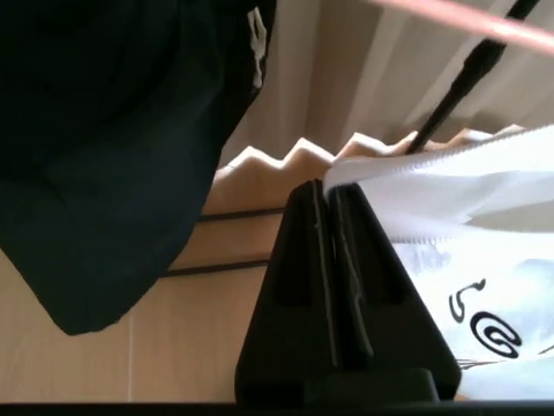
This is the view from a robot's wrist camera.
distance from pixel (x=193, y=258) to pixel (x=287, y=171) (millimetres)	426
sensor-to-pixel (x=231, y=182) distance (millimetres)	1278
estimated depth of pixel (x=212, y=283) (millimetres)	1149
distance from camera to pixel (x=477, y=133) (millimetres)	1244
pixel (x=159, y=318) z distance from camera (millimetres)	1115
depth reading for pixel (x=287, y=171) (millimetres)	1293
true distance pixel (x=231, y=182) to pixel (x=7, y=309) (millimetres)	754
